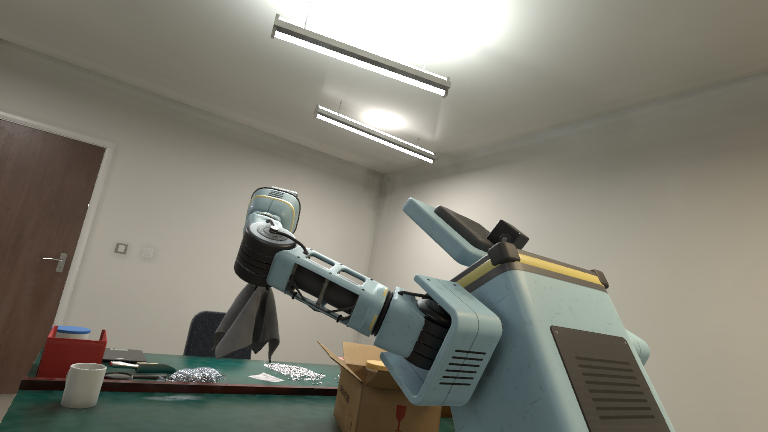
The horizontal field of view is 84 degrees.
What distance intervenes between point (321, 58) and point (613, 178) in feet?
6.731

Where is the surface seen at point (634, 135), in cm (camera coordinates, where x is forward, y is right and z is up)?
(273.9, 159.1, 51.1)

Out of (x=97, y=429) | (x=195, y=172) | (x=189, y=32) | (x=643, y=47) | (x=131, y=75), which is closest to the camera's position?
(x=97, y=429)

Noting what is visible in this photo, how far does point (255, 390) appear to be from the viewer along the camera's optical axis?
147.4 centimetres

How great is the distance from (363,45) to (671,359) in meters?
2.449

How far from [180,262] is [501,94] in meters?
3.071

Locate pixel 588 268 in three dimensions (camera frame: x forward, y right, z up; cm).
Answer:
(278.0, 131.8, -33.8)

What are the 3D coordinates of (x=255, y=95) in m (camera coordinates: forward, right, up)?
(3.575, -1.065, 0.999)

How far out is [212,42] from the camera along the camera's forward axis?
285.5 centimetres

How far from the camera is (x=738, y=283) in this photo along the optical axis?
6.961ft

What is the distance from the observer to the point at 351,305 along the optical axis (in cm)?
74.8

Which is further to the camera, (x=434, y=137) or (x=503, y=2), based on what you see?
(x=434, y=137)

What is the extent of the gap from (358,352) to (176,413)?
576 millimetres

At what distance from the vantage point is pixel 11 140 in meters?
3.304

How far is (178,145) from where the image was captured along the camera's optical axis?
155.65 inches

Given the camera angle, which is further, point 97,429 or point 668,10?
point 668,10

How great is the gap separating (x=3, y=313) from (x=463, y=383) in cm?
390.8

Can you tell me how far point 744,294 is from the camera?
209.2 cm

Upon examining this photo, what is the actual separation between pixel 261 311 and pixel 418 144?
3.203m

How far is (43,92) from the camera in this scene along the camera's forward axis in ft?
11.256

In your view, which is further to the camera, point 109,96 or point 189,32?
point 109,96

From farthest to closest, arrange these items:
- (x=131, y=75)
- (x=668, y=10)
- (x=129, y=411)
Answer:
1. (x=131, y=75)
2. (x=668, y=10)
3. (x=129, y=411)

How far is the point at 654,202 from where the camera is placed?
100.03 inches
